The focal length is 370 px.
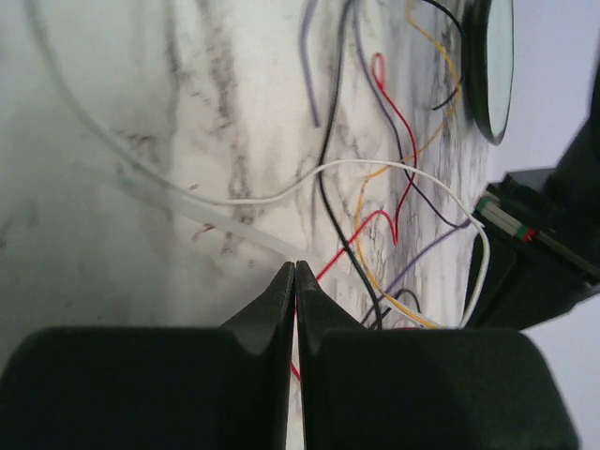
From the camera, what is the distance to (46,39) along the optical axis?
0.279 feet

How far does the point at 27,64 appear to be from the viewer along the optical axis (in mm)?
82

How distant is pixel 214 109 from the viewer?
0.126 m

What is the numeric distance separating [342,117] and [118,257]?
0.453 feet

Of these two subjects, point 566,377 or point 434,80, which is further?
point 566,377

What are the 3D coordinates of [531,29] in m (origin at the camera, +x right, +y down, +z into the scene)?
(0.389, -0.335, 0.618)

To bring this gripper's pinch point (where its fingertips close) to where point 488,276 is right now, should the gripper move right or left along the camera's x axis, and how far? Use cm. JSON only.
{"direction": "right", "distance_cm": 10.1}

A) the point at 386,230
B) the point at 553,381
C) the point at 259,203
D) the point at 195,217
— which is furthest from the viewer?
the point at 386,230

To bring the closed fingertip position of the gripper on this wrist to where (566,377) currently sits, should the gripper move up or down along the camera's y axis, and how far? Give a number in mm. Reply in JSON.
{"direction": "down", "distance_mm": 229}

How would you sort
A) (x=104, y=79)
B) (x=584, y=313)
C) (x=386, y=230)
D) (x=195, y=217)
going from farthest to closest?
(x=584, y=313), (x=386, y=230), (x=195, y=217), (x=104, y=79)

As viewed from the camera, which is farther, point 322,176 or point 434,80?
point 434,80

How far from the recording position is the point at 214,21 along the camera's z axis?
0.405 feet

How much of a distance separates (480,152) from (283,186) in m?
0.452

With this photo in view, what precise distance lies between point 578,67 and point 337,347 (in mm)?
754

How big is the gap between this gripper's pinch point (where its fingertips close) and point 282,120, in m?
0.064

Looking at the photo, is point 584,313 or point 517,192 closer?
point 517,192

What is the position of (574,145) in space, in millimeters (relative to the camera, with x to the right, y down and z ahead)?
(129, -38, 172)

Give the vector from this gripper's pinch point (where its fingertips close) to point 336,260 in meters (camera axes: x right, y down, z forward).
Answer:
(0.024, 0.000, 0.053)

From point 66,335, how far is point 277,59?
143 mm

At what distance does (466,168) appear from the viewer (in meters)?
0.453

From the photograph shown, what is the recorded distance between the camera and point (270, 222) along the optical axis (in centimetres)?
15.5

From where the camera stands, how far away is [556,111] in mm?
600

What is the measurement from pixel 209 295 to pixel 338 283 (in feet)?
0.304

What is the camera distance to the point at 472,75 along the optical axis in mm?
391

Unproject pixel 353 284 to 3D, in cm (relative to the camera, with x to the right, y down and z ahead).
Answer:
(3.1, 3.4, 22.1)

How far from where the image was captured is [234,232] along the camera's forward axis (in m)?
0.138

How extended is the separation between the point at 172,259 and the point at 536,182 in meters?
0.178
